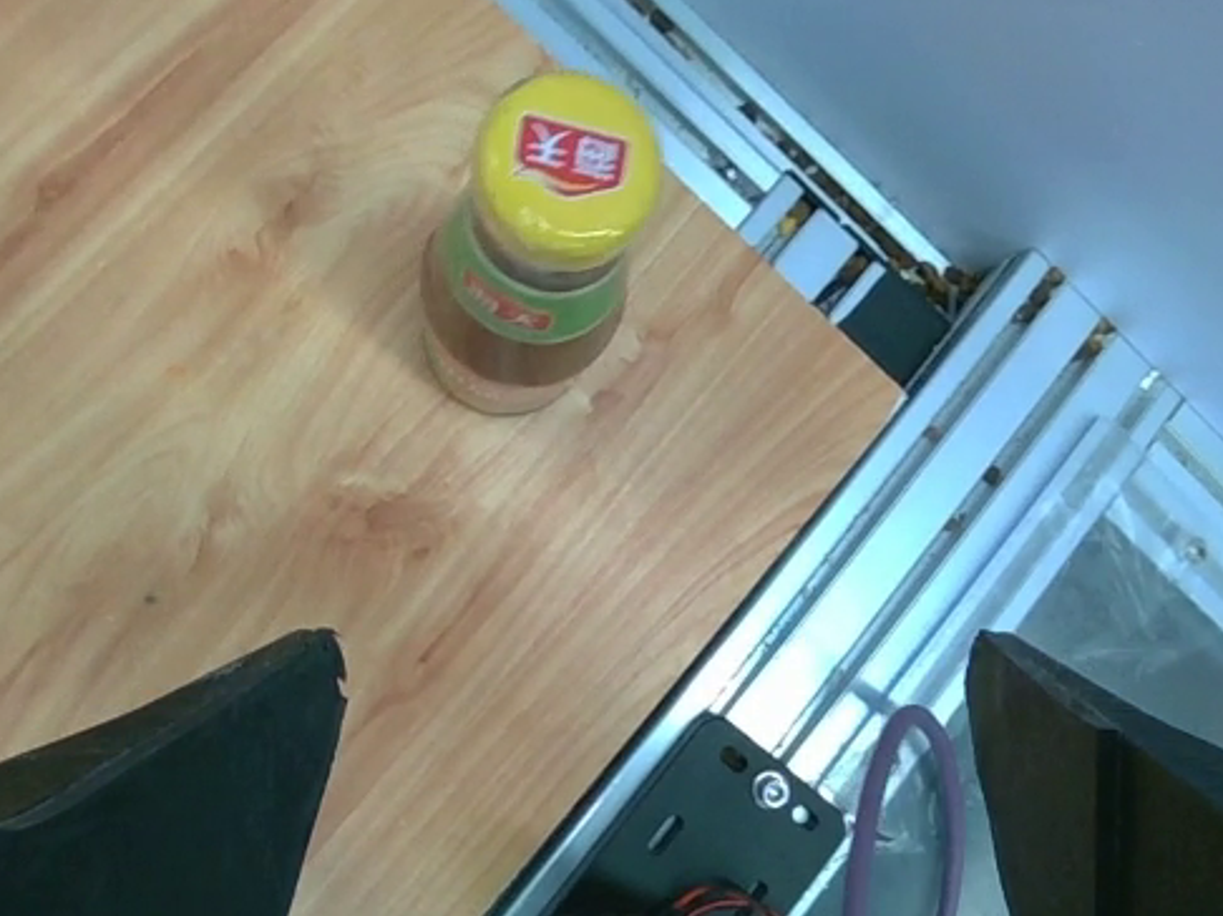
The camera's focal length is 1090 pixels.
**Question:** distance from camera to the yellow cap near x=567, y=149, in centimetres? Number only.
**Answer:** 18.4

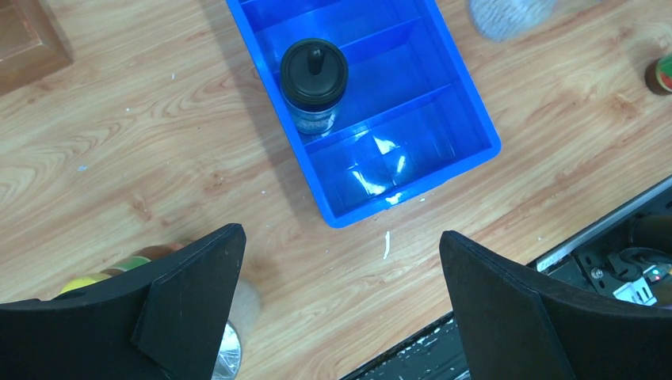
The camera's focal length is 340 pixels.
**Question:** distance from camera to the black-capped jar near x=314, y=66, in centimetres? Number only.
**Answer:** 29.2

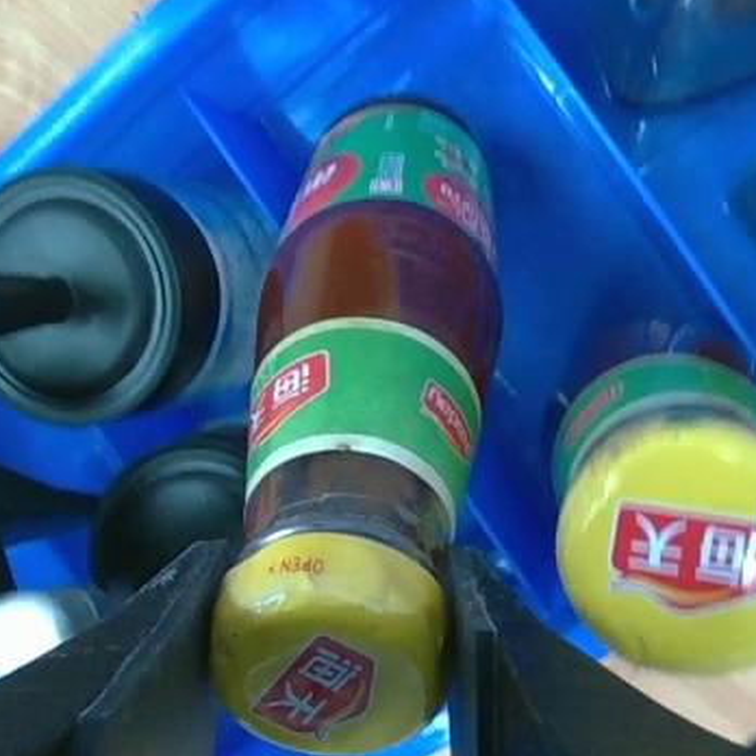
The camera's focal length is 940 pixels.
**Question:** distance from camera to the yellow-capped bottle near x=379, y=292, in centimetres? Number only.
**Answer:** 15.9

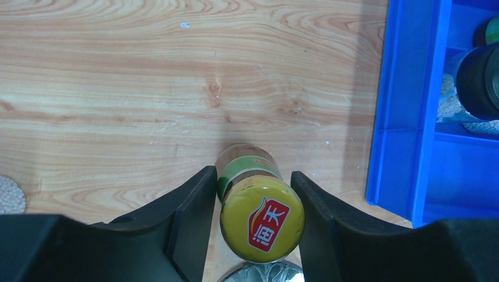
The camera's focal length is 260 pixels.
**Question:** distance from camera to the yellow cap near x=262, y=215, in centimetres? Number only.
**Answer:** 10.1

